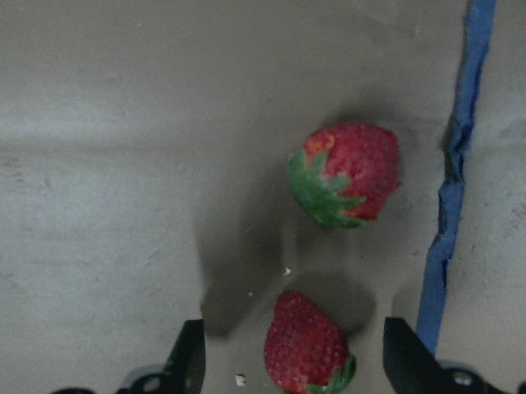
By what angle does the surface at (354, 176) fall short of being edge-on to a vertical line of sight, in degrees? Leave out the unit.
76
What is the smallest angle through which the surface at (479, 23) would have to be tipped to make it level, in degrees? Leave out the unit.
0
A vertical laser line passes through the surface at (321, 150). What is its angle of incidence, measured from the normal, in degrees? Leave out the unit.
52
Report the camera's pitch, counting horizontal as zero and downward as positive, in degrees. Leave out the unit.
71
